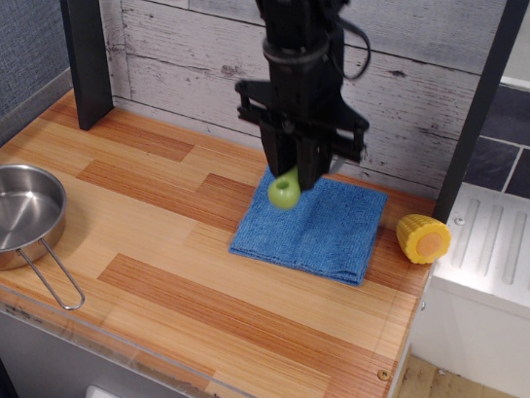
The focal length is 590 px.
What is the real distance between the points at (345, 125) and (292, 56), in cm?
5.6
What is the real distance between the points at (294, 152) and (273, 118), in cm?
4.4
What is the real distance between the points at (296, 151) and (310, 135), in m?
0.054
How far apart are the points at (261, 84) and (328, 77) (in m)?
0.052
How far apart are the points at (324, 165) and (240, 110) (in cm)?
7.4
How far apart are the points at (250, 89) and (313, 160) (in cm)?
6.8
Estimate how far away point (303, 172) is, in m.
0.420
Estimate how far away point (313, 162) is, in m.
0.404
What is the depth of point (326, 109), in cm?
38.9
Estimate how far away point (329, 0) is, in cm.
33.4
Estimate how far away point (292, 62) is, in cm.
35.3
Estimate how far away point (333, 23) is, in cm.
35.1
